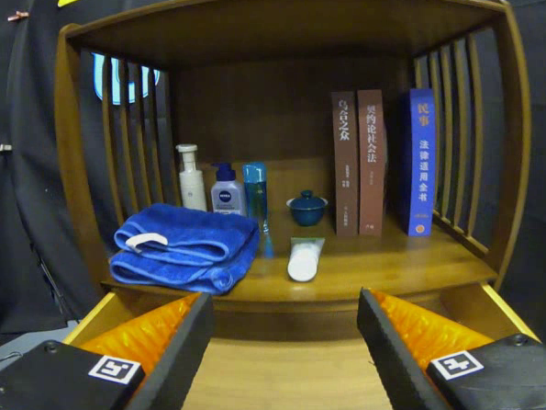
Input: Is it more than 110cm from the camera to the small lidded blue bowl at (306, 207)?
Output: No
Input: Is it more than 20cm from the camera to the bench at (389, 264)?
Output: Yes
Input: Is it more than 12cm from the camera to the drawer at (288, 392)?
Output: Yes
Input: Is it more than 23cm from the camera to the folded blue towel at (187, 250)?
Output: Yes
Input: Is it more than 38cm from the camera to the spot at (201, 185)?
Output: Yes
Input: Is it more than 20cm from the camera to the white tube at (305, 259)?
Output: Yes
